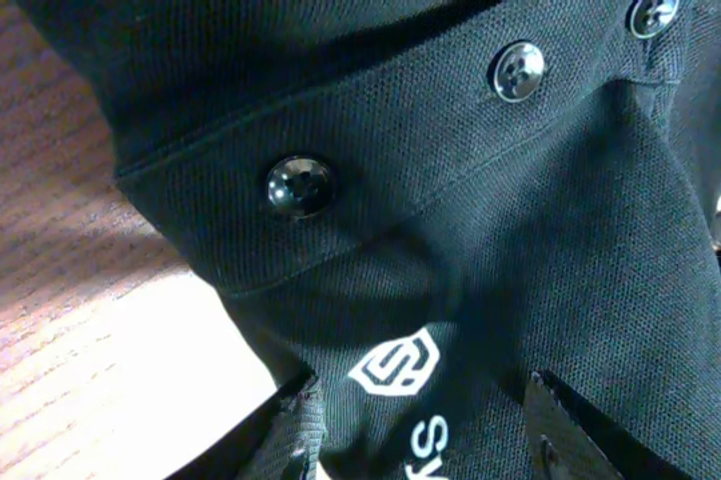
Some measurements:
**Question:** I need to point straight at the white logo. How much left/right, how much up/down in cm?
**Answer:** left 0.6cm, then up 0.5cm

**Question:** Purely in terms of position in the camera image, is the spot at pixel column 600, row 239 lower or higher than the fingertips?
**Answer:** higher

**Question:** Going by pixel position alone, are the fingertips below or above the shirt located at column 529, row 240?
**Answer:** below

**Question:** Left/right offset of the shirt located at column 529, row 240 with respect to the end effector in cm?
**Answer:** right 2.6cm

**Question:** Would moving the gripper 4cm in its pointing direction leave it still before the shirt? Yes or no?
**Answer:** no

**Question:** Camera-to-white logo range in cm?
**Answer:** 9.7cm

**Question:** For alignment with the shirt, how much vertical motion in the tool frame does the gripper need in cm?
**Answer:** up 2.7cm

